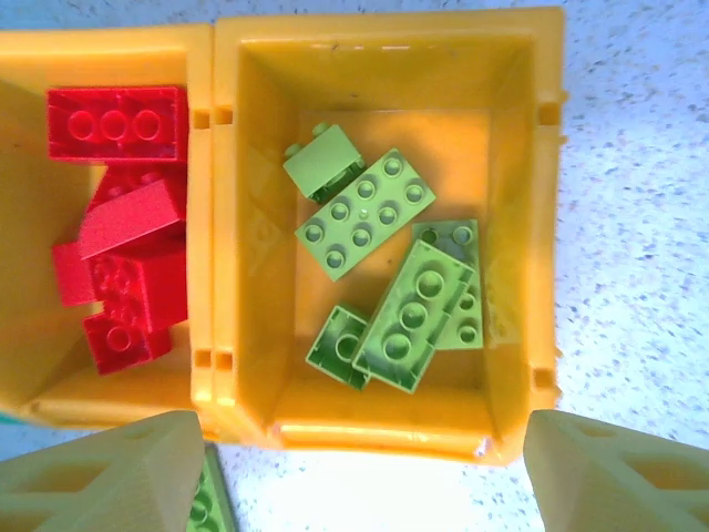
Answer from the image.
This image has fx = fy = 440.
Q: Looking at the picture, what's the actual width of the green brick at pixel <380, 202>? A rough figure will do.
A: About 31mm
Q: Report the longest visible dimension of the green brick at pixel <380, 202>. A rough figure will do.
A: About 62mm
Q: How much distance separates the camera from the red lego at pixel <106, 124>? A rough figure will do.
A: About 194mm
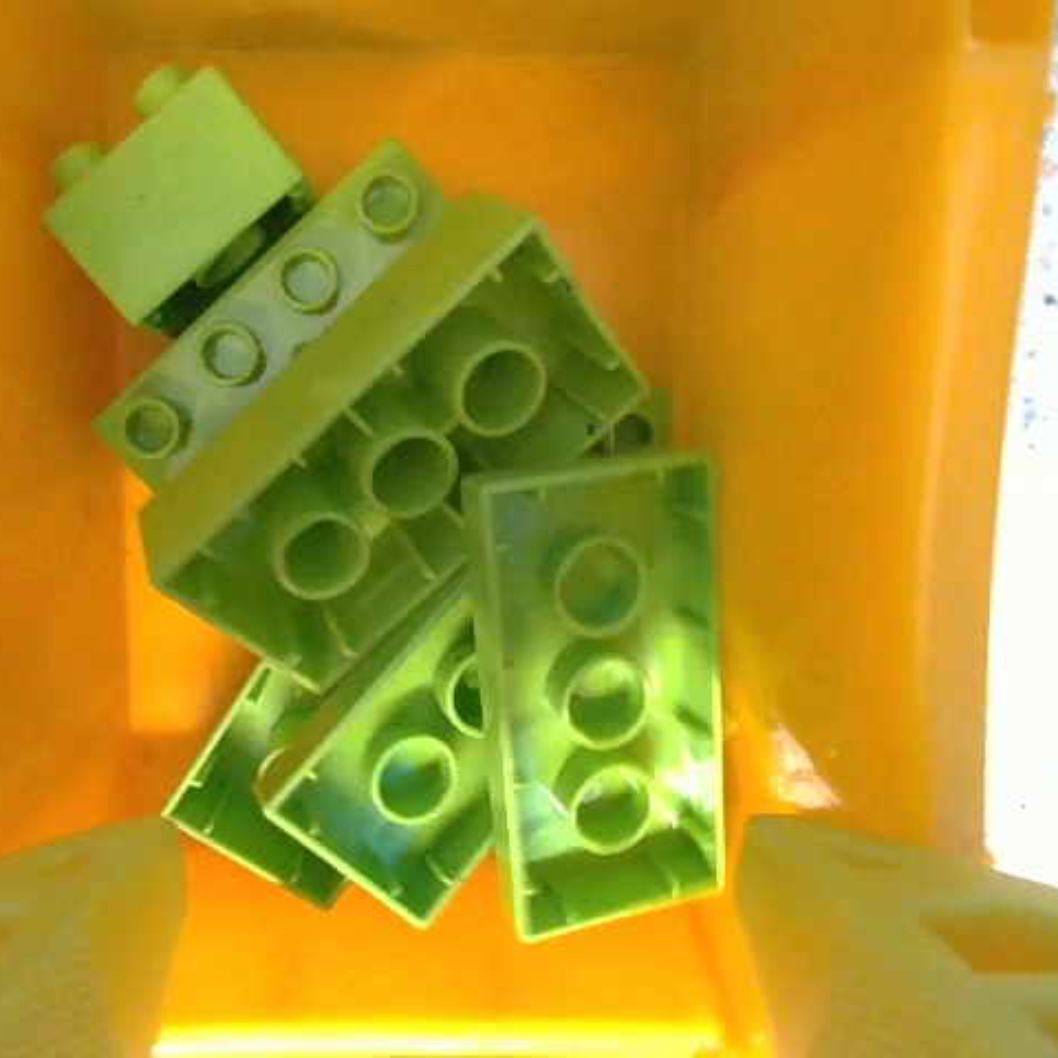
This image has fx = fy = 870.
Q: How much distance separates the camera from the green brick at pixel <591, 552>? A rough figure will do.
A: About 116mm
